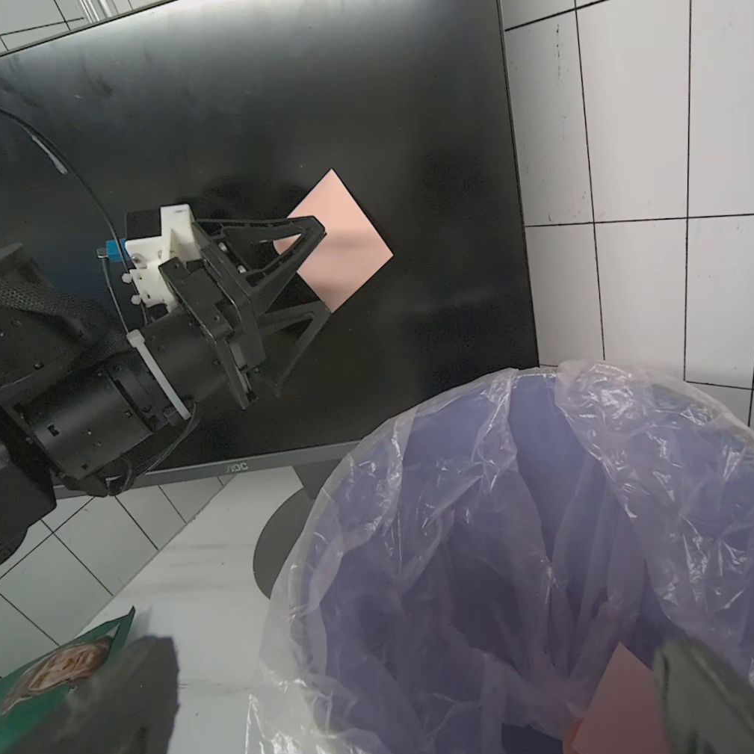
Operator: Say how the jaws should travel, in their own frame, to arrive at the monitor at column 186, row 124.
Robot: 179 millimeters to the left, 78 millimeters up, 353 millimeters forward
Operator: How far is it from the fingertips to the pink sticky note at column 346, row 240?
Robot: 346 millimeters
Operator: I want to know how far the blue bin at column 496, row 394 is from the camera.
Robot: 346 millimeters
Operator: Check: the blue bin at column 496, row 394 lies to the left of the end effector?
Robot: nope
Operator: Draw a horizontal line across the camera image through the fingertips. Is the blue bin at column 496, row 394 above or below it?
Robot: above
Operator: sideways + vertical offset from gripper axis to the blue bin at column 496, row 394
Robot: 50 millimeters to the right, 77 millimeters down
